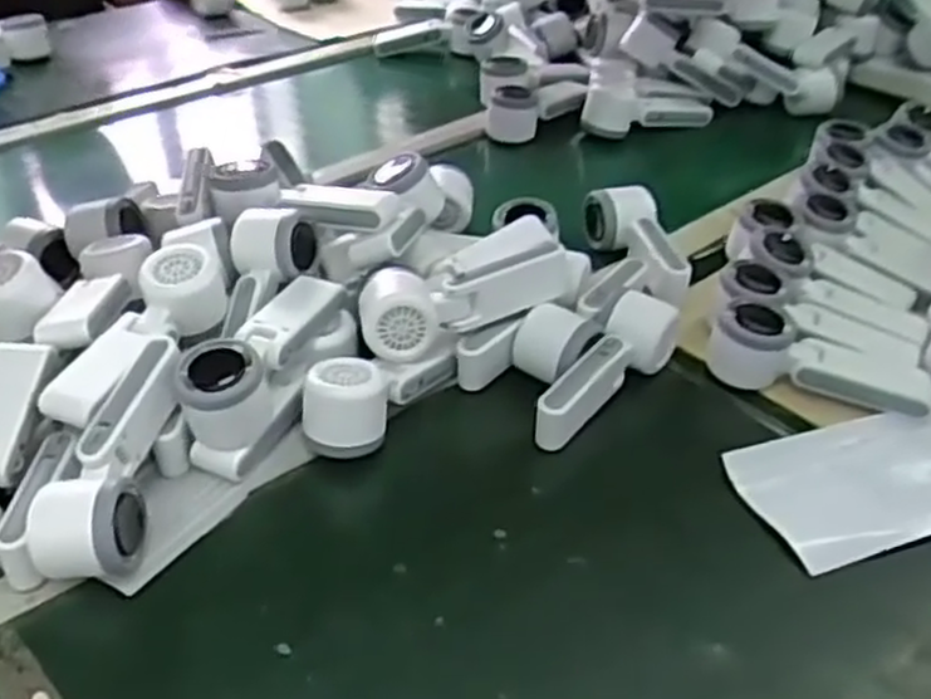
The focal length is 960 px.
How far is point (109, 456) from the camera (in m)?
0.580
